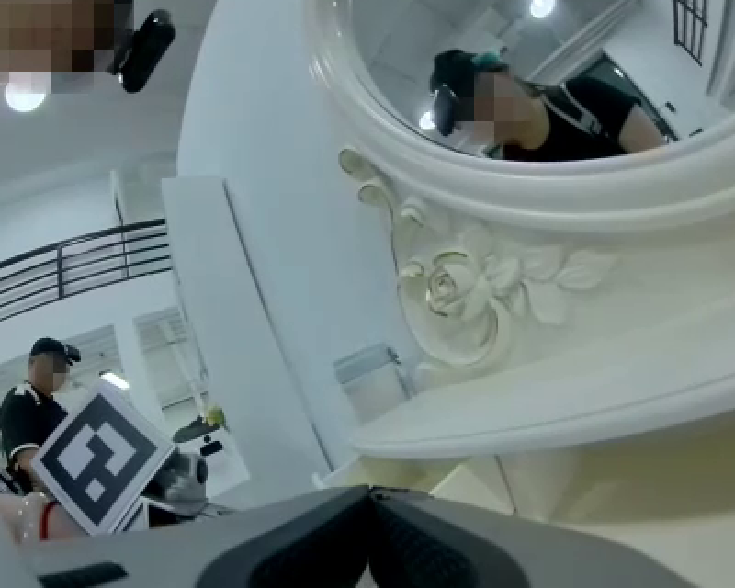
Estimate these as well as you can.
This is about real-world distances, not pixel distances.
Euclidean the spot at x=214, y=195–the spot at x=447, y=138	1.092 metres
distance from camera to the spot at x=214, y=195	1.059 metres
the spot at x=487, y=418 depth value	0.146 metres
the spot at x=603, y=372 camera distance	0.127 metres
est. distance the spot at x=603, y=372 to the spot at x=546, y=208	0.123 metres
